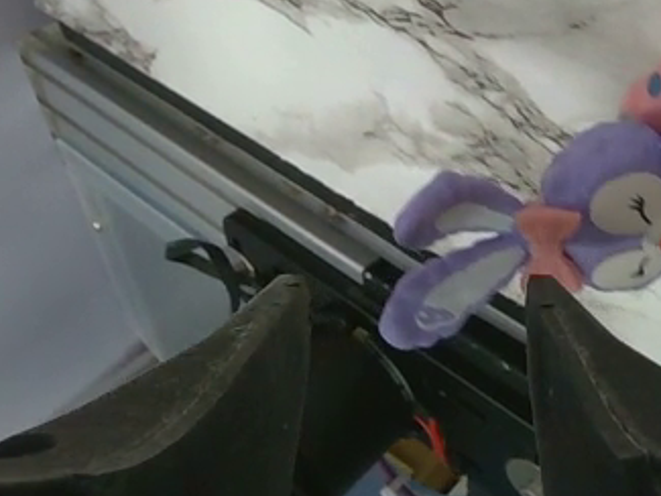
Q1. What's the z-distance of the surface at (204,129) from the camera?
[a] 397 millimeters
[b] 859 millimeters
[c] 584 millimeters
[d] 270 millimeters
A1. a

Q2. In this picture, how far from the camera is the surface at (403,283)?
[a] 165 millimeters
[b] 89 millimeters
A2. a

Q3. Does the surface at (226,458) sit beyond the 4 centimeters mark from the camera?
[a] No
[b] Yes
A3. b

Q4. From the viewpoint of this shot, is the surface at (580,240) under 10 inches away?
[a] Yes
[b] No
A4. a

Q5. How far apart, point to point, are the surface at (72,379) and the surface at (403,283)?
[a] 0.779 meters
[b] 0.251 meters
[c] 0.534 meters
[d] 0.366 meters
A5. c

